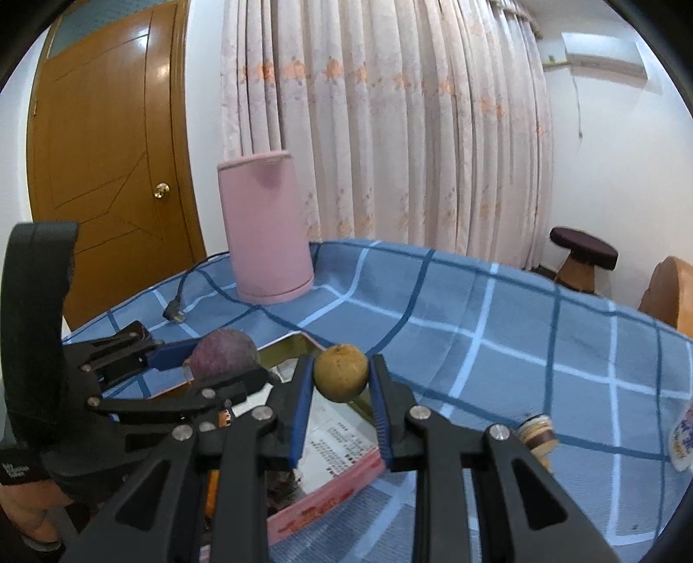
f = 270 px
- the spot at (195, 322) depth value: 36.9 cm.
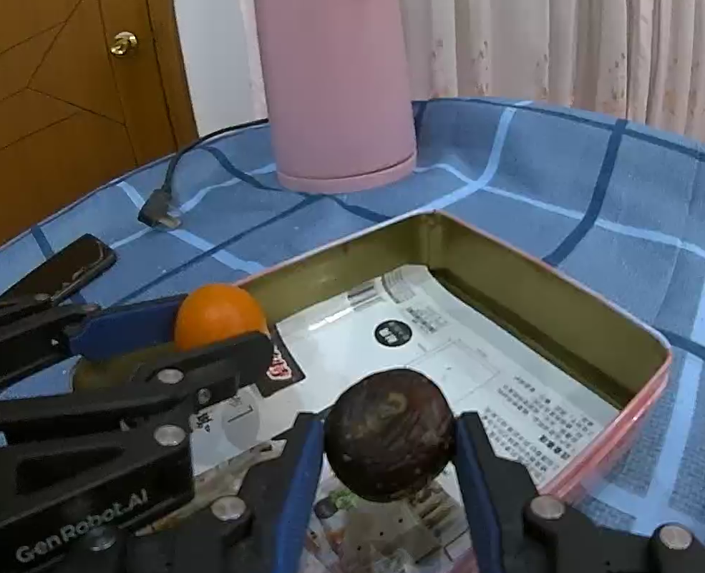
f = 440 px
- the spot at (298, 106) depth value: 35.0 cm.
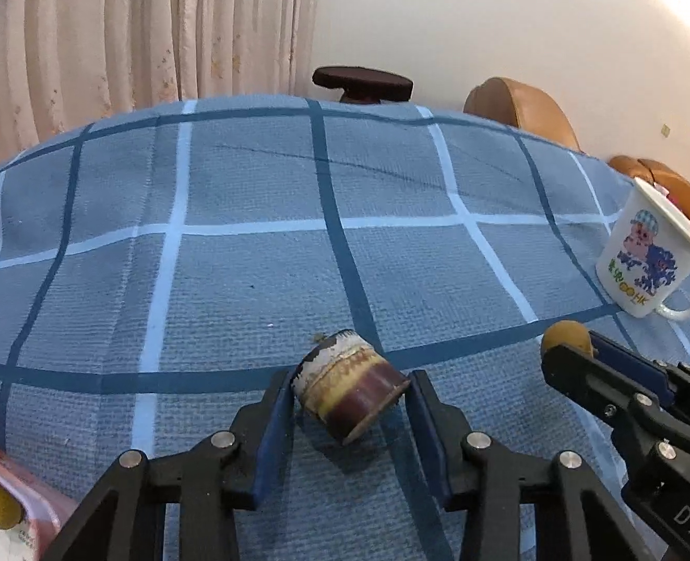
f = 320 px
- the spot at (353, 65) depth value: 199.5 cm.
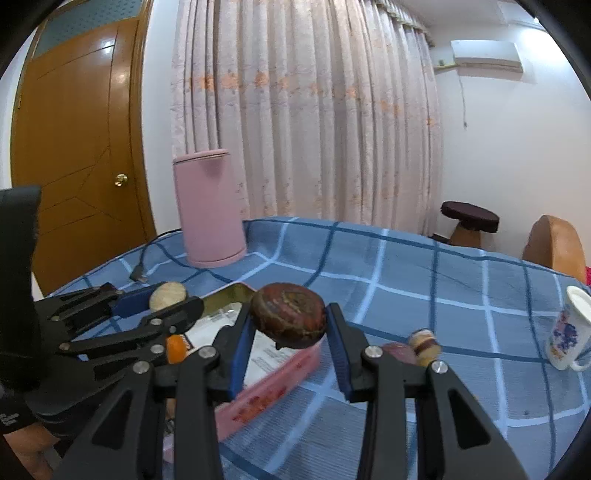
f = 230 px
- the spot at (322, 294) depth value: 34.5 cm.
